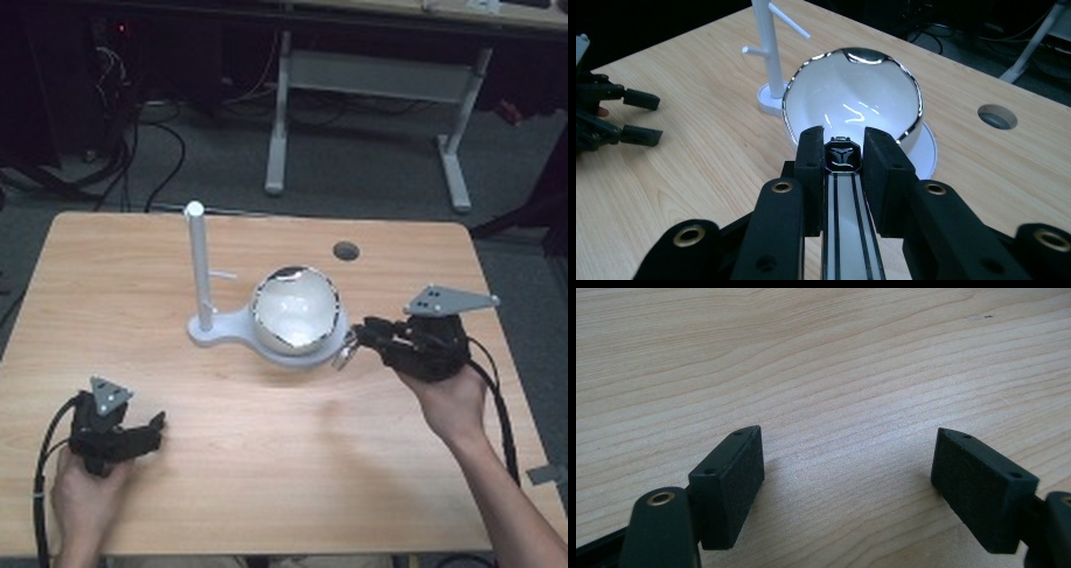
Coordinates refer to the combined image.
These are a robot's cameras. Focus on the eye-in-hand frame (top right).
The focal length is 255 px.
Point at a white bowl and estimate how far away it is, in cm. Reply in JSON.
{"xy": [851, 99], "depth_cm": 29.9}
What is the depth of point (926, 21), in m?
1.681
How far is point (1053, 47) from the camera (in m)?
1.532
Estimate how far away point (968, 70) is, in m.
0.411
